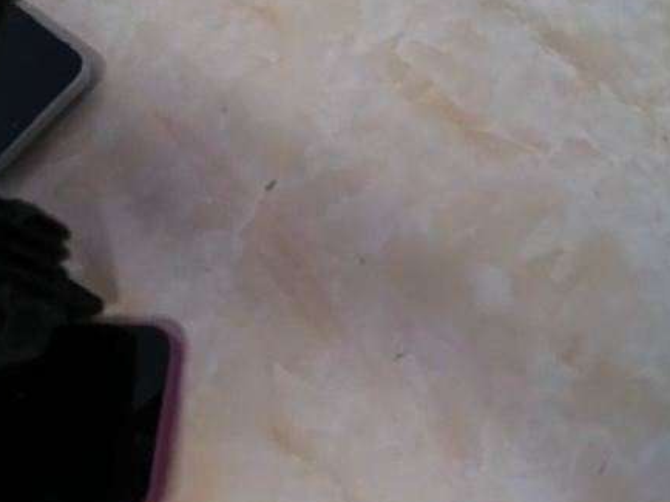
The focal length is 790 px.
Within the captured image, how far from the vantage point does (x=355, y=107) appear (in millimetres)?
301

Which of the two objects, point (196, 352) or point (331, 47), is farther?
point (331, 47)

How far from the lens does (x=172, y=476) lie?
0.26m

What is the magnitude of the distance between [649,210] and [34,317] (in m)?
0.20

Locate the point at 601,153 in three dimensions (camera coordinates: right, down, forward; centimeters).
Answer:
(9.5, -3.4, 27.2)

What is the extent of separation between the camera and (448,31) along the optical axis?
0.30 meters

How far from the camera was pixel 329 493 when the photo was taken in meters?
0.25

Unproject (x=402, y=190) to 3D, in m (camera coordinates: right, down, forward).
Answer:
(0.024, -0.022, 0.282)

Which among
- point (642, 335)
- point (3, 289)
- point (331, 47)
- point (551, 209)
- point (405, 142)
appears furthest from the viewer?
point (331, 47)

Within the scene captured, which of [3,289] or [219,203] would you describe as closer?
[3,289]

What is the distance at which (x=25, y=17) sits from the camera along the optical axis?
34.8cm

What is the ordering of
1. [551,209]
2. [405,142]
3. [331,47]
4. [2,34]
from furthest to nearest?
1. [2,34]
2. [331,47]
3. [405,142]
4. [551,209]

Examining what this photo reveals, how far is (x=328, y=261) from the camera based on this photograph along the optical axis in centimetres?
27.8

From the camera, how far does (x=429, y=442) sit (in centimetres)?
24.6

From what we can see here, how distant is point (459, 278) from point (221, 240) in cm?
8.9

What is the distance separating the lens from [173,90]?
0.32 meters

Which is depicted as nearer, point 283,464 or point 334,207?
point 283,464

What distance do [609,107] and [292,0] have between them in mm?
140

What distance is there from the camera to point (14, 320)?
150 millimetres

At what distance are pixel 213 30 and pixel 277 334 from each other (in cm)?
14.2

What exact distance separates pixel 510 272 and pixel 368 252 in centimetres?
5.0

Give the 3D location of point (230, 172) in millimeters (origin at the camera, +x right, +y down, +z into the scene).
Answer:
(-40, -30, 301)

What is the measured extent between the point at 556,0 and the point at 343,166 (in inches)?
4.31
